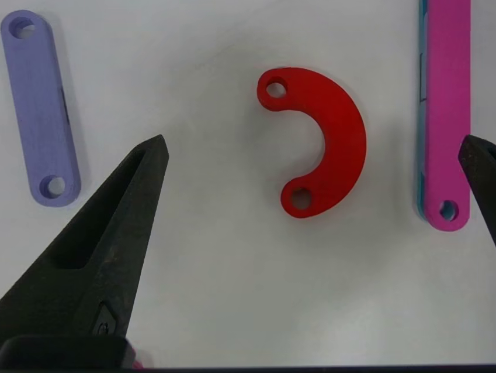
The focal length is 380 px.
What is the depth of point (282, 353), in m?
0.16
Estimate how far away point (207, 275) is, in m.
0.17
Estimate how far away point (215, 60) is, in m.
0.18
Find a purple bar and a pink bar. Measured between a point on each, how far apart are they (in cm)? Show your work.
Purple bar: at (41, 109), depth: about 16.1 cm
Pink bar: at (448, 96), depth: about 17.7 cm
Offset across the image: about 18.2 cm
Depth offset = 17.7 - 16.1 = 1.6 cm
Straight-line distance = sqrt(offset across the image^2 + depth offset^2) = sqrt(18.2^2 + 1.6^2) = 18.3 cm
